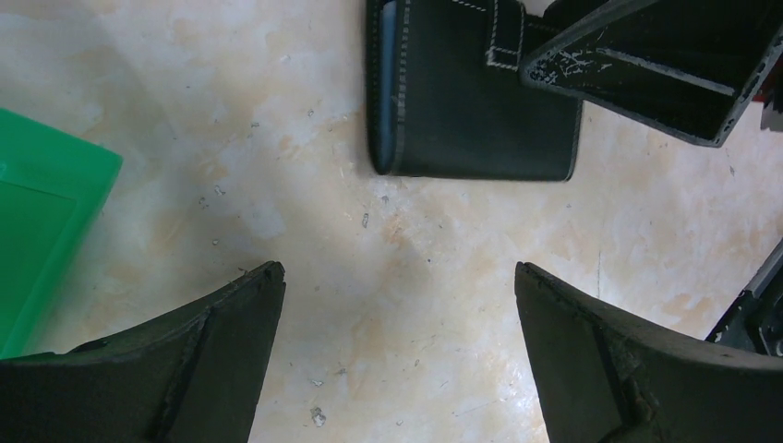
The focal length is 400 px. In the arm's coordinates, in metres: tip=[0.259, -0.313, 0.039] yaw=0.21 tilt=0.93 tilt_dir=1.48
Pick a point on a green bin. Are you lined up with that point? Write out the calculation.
Green bin: pixel (37, 212)
Going straight down, the gripper lands at: (374, 265)
Error right in the image ≈ -0.102 m
Error up in the image ≈ 0.021 m
Image right, in the arm's axes = (cos(yaw), sin(yaw)) = (cos(0.21), sin(0.21)) = (0.978, 0.208)
Image up, in the arm's axes = (-sin(yaw), cos(yaw)) = (-0.208, 0.978)
Move = error right × image right + error up × image up = -0.102 × (0.978, 0.208) + 0.021 × (-0.208, 0.978) = (-0.104, -0.001) m
New position = tip + move = (0.259, -0.313) + (-0.104, -0.001) = (0.155, -0.314) m
Distance to move = √((-0.104)² + (-0.001)²) = 0.104 m
Lined up (within 0.02 m)? 0.104 ≥ 0.02, so no
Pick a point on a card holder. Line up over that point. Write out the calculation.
Card holder: pixel (471, 101)
Going straight down, the gripper lands at: (374, 265)
Error right in the image ≈ 0.037 m
Error up in the image ≈ 0.071 m
Image right, in the arm's axes = (cos(yaw), sin(yaw)) = (cos(0.21), sin(0.21)) = (0.978, 0.208)
Image up, in the arm's axes = (-sin(yaw), cos(yaw)) = (-0.208, 0.978)
Move = error right × image right + error up × image up = 0.037 × (0.978, 0.208) + 0.071 × (-0.208, 0.978) = (0.021, 0.077) m
New position = tip + move = (0.259, -0.313) + (0.021, 0.077) = (0.280, -0.236) m
Distance to move = √(0.021² + 0.077²) = 0.080 m
Lined up already (within 0.02 m)? 0.080 ≥ 0.02, so no
